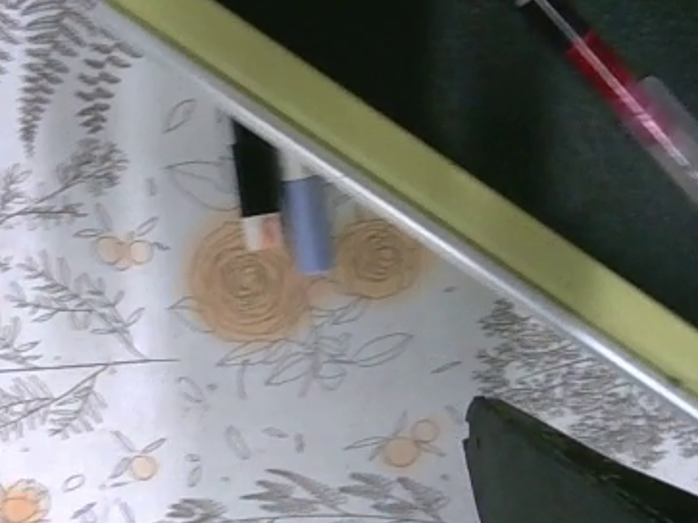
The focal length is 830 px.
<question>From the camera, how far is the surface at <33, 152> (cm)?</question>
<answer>26.3cm.</answer>
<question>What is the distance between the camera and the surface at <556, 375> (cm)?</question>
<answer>28.5cm.</answer>
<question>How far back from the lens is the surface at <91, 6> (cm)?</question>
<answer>25.8cm.</answer>
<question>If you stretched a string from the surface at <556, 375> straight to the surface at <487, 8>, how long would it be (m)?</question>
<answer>0.119m.</answer>
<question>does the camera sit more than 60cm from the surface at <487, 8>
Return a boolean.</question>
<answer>False</answer>
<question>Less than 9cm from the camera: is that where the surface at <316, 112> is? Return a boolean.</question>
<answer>False</answer>
